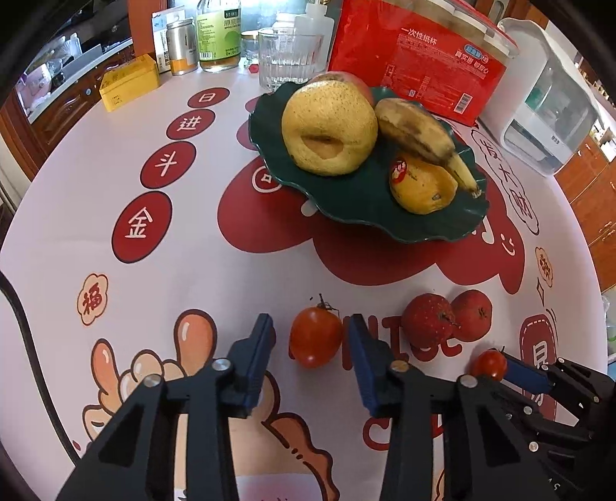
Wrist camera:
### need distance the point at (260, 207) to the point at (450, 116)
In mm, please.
353 mm or so.

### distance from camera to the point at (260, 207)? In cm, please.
That's 16.2 cm.

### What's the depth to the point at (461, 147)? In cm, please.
20.7 cm from the camera.

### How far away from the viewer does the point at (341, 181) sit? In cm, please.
Approximately 16.9 cm.

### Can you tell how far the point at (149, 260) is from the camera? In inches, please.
5.3 in, roughly.

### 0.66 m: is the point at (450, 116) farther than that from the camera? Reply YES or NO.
NO.

